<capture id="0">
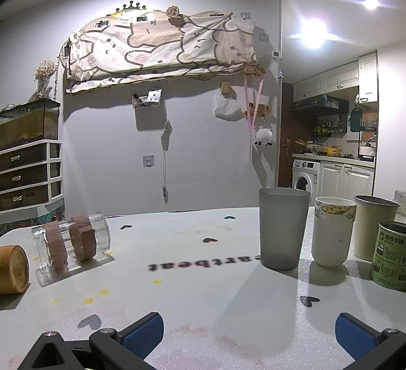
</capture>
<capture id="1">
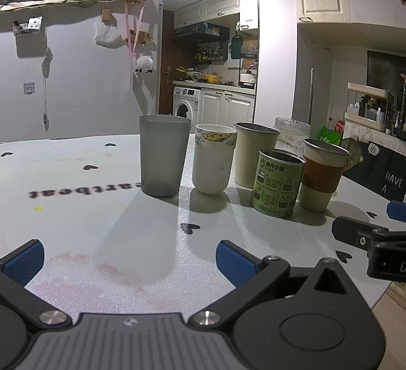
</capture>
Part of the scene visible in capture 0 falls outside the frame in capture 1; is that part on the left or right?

left

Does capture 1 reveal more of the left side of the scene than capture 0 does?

no

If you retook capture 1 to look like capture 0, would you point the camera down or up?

up

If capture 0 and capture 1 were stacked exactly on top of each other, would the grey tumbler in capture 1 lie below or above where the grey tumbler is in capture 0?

above

